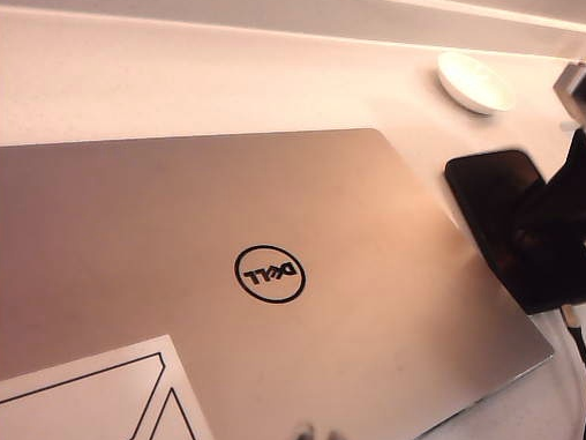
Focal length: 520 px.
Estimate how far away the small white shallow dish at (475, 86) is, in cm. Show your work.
True size ≈ 9.7 cm
Edge pixels: (437, 61), (509, 109)
Size in pixels = √((509 - 437)² + (109 - 61)²) = 87 px
Distance from the camera = focal length × true size / size in pixels = 520 × 9.7 / 87 = 58.0 cm
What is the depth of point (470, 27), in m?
0.668
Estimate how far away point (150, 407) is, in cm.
21.9
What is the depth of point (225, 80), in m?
0.429
